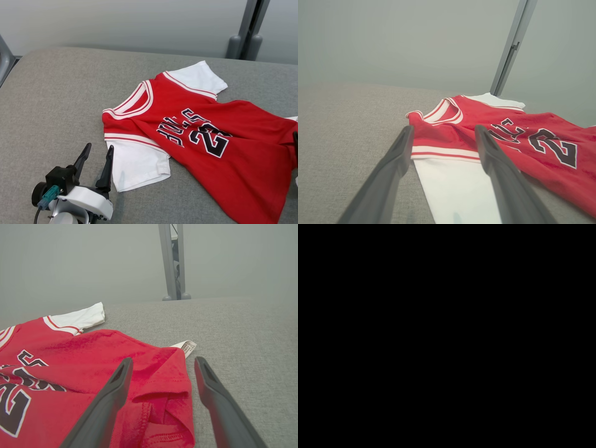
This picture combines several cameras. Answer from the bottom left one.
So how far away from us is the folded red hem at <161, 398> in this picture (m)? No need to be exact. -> 0.13m
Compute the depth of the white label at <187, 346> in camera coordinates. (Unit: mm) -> 183mm
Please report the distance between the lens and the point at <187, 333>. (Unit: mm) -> 225mm
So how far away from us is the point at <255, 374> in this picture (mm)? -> 152mm
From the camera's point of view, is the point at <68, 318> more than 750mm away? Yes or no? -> No
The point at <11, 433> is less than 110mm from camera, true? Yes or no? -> No
